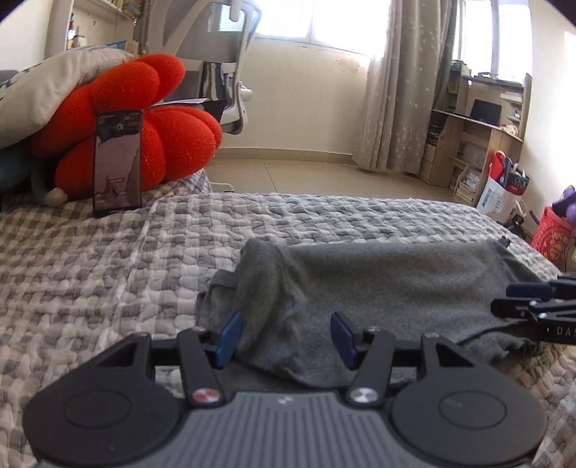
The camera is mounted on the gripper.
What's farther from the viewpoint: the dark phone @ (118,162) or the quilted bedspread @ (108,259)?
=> That's the dark phone.
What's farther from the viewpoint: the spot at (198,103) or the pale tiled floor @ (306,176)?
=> That's the pale tiled floor @ (306,176).
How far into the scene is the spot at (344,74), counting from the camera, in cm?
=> Approximately 189.7 cm.
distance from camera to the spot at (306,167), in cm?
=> Close to 204.0 cm.
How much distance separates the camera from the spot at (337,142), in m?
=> About 2.221 m.
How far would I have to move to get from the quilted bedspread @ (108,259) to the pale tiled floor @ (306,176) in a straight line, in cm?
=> My estimate is 174.3 cm.
